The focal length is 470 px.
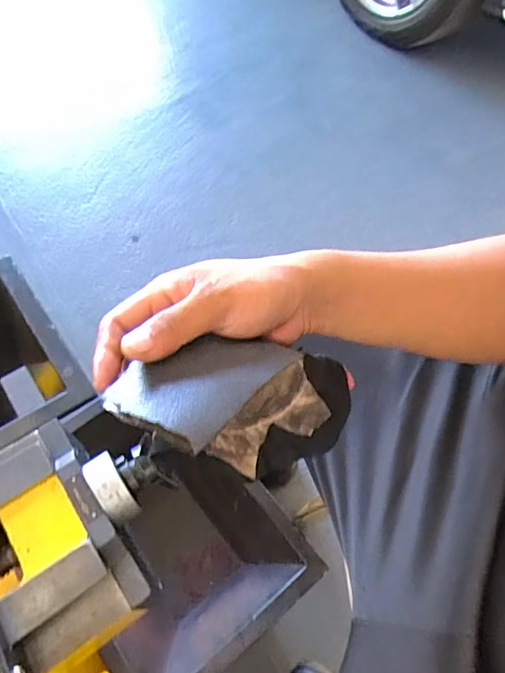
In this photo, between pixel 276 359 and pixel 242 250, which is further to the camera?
pixel 242 250

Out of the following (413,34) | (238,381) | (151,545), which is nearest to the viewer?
(238,381)

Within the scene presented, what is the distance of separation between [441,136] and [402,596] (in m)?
1.434

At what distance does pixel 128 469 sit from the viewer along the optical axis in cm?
34.6

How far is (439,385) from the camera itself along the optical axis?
42.1 cm

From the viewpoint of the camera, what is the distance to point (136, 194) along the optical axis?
4.560 feet

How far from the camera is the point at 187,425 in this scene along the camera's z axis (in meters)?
0.244

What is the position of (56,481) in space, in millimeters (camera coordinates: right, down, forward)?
(-139, 102, 332)

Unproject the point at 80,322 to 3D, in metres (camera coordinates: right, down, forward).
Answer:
(-0.422, -0.035, 1.154)

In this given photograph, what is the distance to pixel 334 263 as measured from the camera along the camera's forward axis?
1.068ft

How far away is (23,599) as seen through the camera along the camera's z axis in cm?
29.3

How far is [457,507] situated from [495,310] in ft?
0.521

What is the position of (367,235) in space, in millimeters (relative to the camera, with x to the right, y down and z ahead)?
(374, -330, 1531)

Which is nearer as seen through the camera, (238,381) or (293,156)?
(238,381)

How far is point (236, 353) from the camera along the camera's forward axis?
0.289 m

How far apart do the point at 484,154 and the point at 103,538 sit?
5.157 feet

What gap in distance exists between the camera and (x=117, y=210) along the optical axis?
1.355 m

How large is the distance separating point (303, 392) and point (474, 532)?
0.172 m

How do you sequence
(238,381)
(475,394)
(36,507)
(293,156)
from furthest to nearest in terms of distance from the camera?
(293,156) > (475,394) > (36,507) > (238,381)

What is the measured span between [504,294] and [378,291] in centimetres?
9.4

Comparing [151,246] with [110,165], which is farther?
[110,165]

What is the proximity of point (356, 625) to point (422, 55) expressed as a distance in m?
1.730

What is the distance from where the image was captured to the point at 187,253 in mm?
1368
